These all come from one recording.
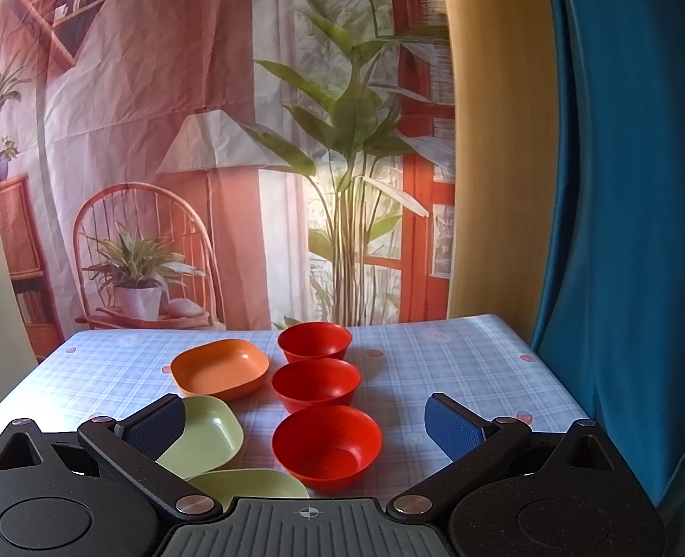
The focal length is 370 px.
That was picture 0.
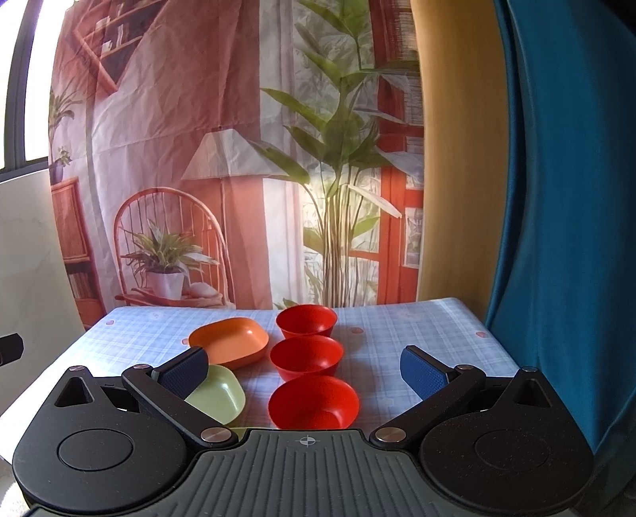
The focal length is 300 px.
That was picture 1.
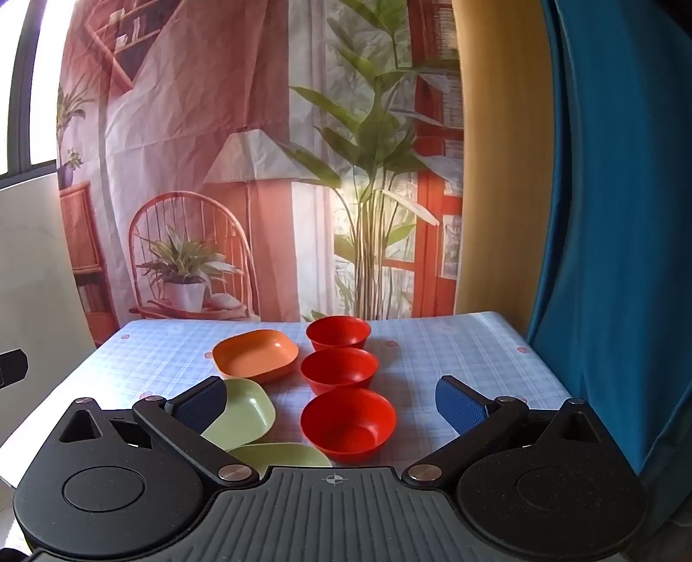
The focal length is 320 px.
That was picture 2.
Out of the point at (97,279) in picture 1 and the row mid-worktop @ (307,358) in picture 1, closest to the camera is the row mid-worktop @ (307,358) in picture 1.
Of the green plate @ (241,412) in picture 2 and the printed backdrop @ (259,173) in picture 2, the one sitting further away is the printed backdrop.
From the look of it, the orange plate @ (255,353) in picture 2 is 619 mm from the camera.
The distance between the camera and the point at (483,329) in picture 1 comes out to 563 mm.
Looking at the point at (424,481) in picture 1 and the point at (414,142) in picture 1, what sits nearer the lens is the point at (424,481) in picture 1.
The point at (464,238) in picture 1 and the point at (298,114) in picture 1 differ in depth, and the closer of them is the point at (298,114) in picture 1.
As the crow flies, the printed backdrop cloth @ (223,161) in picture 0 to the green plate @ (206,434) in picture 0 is 533 mm.
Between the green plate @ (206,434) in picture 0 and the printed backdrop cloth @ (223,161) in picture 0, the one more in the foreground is the green plate.
